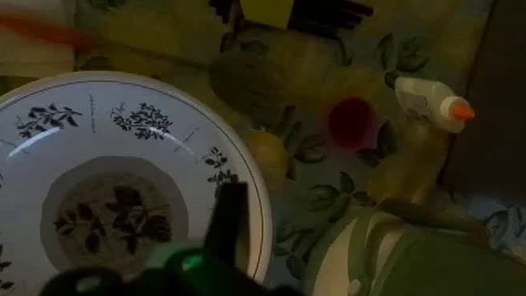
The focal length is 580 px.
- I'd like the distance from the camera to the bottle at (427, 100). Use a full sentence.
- The depth of the bottle at (427, 100) is 0.638 meters.
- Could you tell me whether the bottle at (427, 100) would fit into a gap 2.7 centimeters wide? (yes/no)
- No
